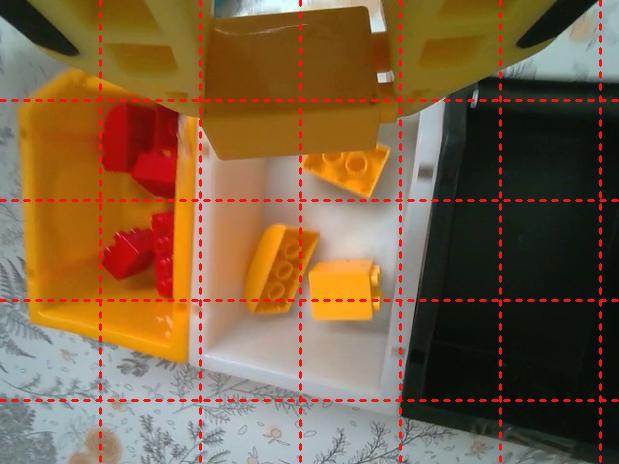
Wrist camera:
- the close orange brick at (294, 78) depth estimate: 83 mm
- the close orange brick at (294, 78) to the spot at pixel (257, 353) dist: 174 mm
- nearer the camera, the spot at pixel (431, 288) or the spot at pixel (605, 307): The spot at pixel (431, 288)
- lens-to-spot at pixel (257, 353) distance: 220 mm
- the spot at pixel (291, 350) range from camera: 228 mm
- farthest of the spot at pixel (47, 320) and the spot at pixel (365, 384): The spot at pixel (47, 320)
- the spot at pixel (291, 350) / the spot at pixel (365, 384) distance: 50 mm
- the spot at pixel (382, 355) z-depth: 228 mm
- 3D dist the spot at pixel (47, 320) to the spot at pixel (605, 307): 344 mm
